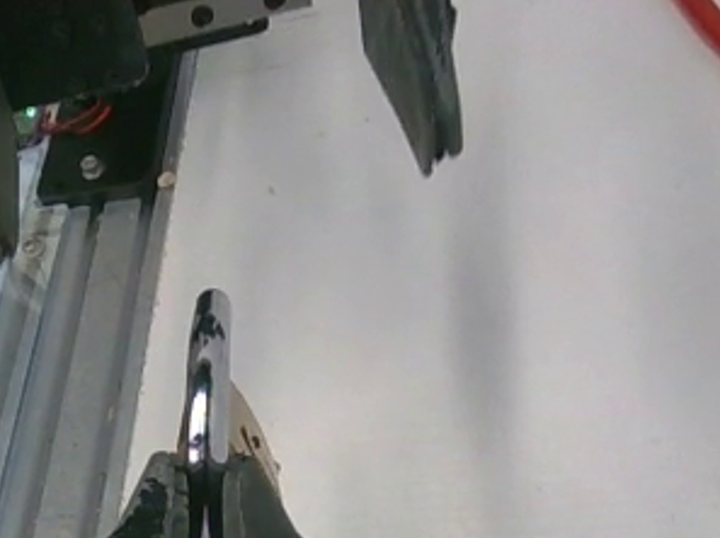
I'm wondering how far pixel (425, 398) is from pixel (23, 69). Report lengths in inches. About 8.4 inches
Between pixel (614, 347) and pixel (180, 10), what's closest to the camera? Pixel (180, 10)
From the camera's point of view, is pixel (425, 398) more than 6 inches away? Yes
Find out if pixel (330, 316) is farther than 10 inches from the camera Yes
